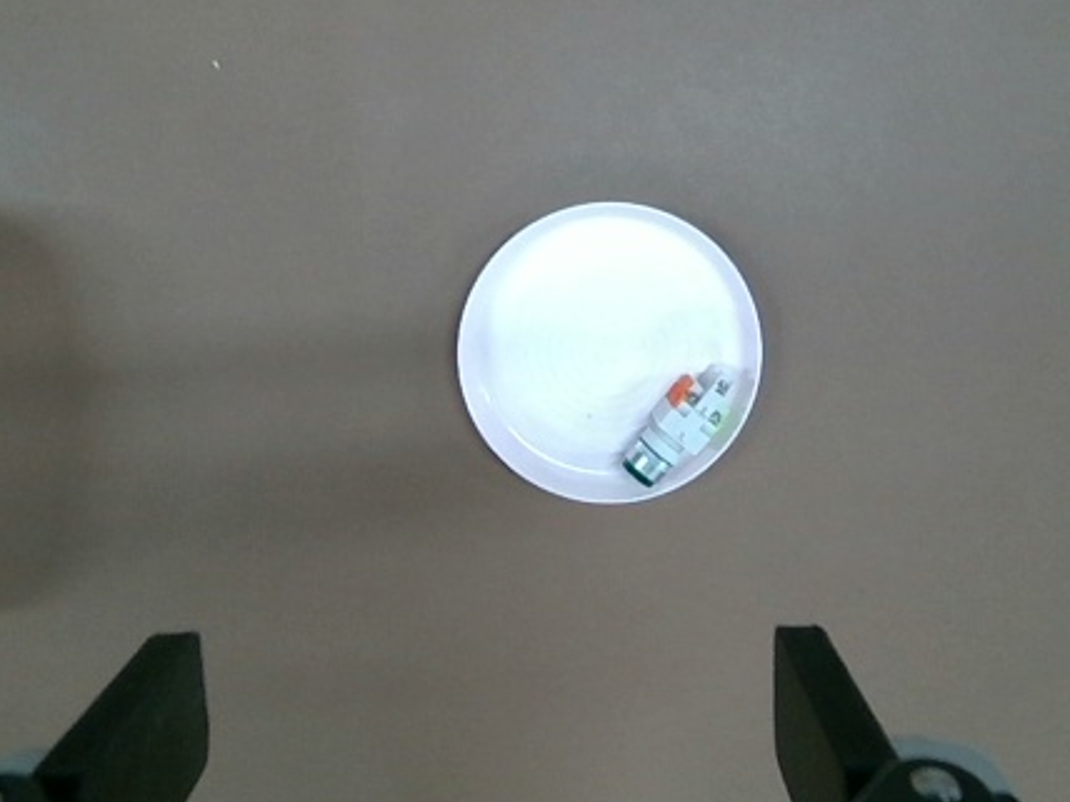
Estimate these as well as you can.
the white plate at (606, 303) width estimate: 18.5 cm
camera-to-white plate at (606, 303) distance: 59.9 cm
